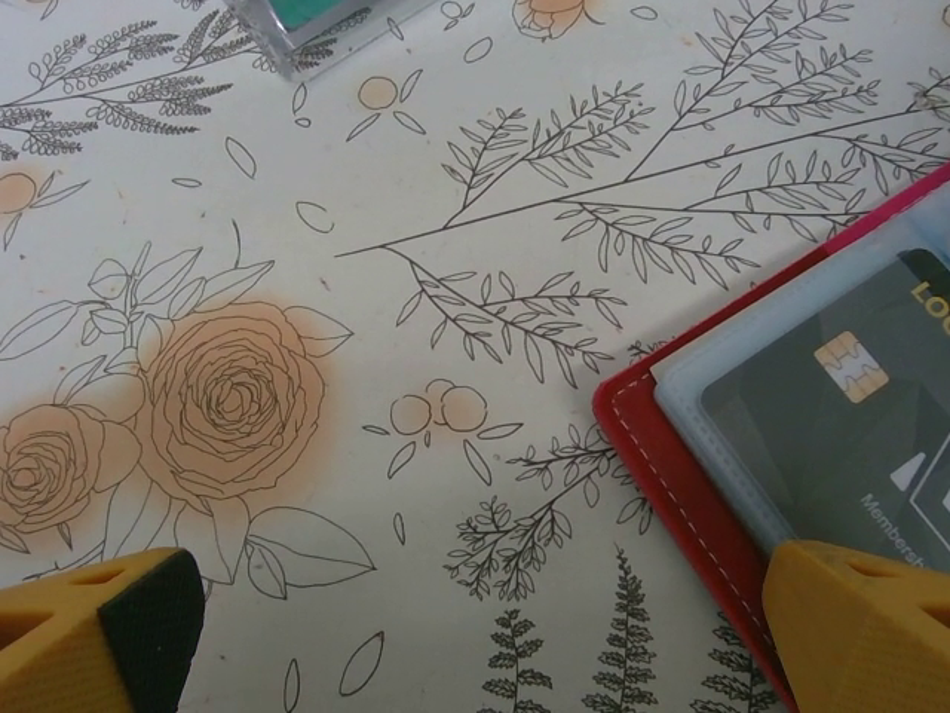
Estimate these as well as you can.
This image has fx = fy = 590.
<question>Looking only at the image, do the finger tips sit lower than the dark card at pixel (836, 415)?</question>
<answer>Yes.</answer>
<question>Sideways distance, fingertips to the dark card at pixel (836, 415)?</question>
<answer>It's 6.2 centimetres right.</answer>
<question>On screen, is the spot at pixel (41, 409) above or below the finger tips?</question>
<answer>In the picture, the spot at pixel (41, 409) is above the finger tips.</answer>
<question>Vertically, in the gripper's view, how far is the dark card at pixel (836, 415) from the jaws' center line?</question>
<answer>About 1.9 centimetres up.</answer>
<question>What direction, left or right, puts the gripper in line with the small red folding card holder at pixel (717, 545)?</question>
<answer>From what I can see, right.</answer>
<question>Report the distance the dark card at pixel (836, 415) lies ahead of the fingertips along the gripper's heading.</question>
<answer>It's 1.8 centimetres.</answer>
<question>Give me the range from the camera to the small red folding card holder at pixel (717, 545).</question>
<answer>Approximately 9.8 centimetres.</answer>
